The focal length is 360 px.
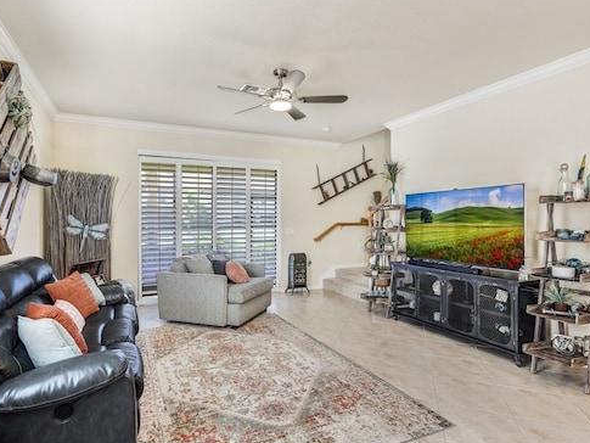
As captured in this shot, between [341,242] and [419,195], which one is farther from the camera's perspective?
[341,242]

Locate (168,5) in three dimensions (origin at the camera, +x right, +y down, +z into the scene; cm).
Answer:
(-87, -148, 241)

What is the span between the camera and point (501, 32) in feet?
9.61

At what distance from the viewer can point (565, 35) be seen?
3.02 meters

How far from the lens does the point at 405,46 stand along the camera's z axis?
3.10 metres

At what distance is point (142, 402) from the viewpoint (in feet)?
8.21

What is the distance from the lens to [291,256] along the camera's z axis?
20.5ft

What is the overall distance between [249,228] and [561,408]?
4.53 m

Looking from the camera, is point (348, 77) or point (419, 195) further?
point (419, 195)

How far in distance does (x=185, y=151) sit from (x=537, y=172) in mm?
4595

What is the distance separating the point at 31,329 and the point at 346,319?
12.0 feet

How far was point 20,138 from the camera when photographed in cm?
291

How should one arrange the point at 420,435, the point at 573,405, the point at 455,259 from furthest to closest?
the point at 455,259
the point at 573,405
the point at 420,435

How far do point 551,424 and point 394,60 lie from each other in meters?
3.05

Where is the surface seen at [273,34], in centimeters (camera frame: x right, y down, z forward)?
(-18, -147, 283)

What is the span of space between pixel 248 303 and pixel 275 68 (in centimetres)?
272

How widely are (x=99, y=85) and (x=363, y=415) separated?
406 centimetres

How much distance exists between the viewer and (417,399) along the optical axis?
266 cm

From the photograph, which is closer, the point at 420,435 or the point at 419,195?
the point at 420,435

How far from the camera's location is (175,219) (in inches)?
216

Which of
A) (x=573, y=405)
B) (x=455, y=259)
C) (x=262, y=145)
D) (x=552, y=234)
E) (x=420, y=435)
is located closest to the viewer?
(x=420, y=435)

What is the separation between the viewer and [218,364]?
3176mm

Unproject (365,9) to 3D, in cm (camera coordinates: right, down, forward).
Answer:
(48, -148, 254)
